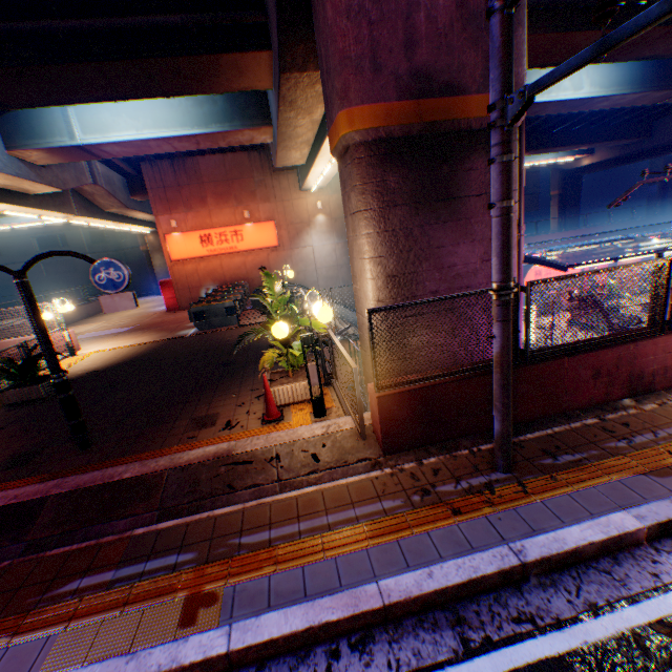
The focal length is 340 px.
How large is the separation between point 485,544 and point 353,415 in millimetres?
2652

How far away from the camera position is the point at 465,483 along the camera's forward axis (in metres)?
4.27

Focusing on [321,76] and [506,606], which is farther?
[321,76]

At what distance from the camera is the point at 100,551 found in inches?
158

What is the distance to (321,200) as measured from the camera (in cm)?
2173

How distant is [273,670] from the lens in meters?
2.82

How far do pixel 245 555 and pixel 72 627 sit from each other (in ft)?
5.33

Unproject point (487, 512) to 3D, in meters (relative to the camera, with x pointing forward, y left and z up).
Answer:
(3.80, -1.71, -2.00)

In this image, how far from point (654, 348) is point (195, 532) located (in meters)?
7.27

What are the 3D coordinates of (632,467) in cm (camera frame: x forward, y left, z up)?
(414, -366, -162)

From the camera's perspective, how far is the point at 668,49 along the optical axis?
11.5 m

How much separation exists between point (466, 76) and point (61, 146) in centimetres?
1443

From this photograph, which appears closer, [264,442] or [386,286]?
[264,442]

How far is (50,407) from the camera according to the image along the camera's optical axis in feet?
27.2

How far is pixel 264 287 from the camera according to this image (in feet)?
32.9

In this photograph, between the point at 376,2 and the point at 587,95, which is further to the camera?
the point at 587,95

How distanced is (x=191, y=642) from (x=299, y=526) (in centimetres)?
140

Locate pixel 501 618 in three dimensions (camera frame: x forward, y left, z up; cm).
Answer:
(295, -145, -249)

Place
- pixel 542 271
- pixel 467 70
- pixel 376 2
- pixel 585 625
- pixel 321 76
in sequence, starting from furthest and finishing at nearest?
pixel 542 271
pixel 321 76
pixel 467 70
pixel 376 2
pixel 585 625

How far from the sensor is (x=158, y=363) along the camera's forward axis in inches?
423

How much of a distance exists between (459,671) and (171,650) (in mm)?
2403

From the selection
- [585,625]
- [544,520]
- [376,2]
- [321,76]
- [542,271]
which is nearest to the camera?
[585,625]

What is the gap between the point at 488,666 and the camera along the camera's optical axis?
2664 mm
